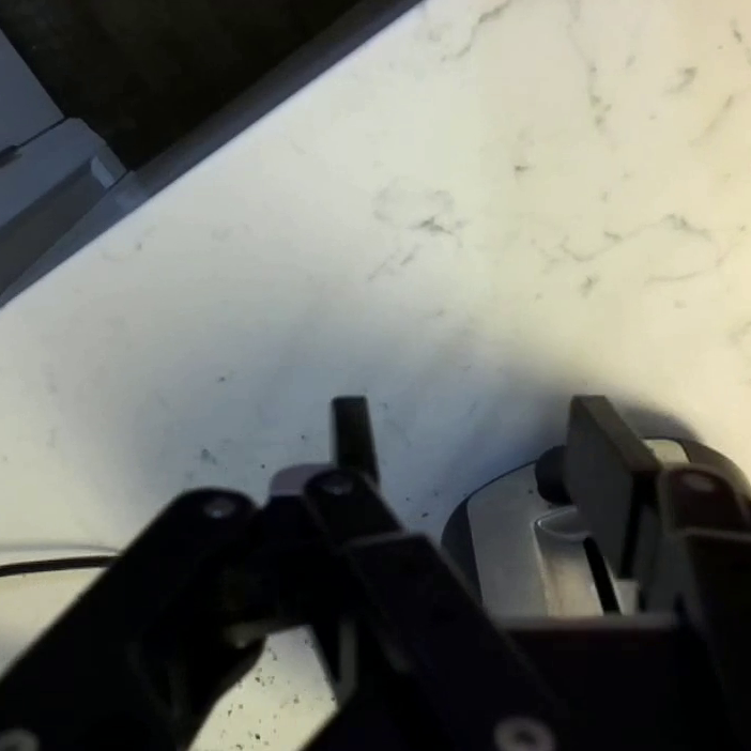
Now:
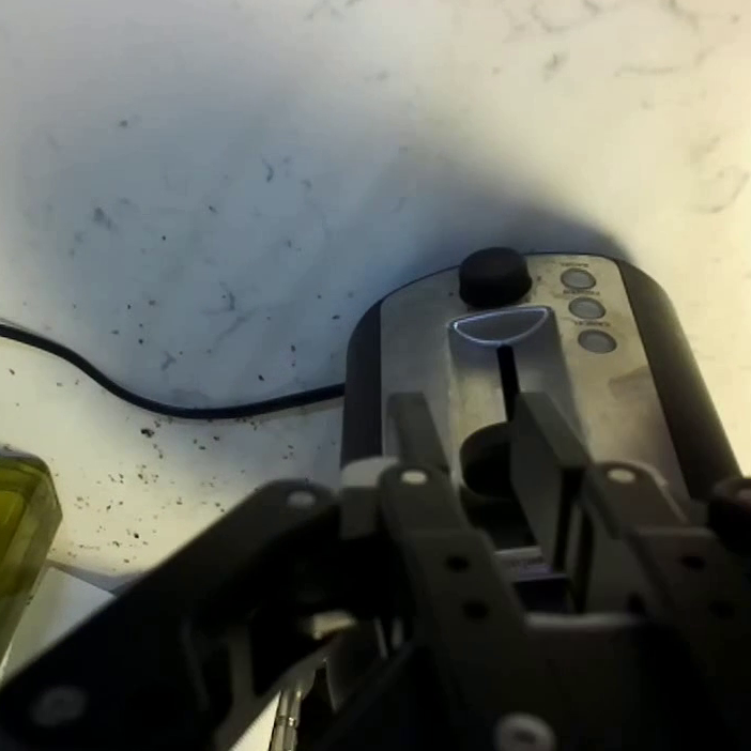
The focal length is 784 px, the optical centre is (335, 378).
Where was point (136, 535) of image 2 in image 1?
[257, 736]
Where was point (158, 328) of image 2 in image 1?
hidden
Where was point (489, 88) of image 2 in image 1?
[535, 310]
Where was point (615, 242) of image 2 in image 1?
[677, 421]
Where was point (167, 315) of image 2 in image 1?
hidden
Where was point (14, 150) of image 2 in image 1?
[130, 412]
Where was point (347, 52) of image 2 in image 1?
[406, 299]
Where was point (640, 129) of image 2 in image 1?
[677, 325]
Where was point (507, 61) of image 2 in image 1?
[547, 287]
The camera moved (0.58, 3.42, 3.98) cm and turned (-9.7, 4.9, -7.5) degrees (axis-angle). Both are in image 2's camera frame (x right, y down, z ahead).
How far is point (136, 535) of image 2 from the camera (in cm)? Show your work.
In image 1: (257, 736)
Lens distortion: small
Without the rotation = (257, 736) rotated by (9.7, -4.9, 7.5) degrees = (159, 573)
Disparity in y = 573 − 535 = 38 px
Pixels from centre = 573 − 378 = 195 px
Depth = (focal length × move down − pixels from centre × move ahead) / disparity = (784 × 3.42 − 195 × 3.98) / 38 = (2681.28 − 776.1) / 38 = 1905.18 / 38 = 50.1 cm
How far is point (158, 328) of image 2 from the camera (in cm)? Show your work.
In image 1: hidden, so can't triangulate
Estimated depth ≈ 39.4 cm
